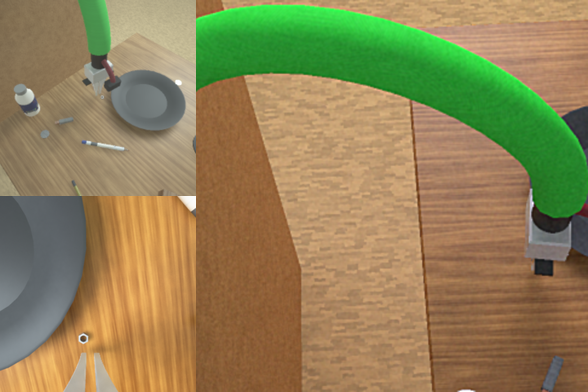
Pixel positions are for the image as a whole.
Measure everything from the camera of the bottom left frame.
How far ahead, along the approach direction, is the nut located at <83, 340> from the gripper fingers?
roughly 0.6 centimeters
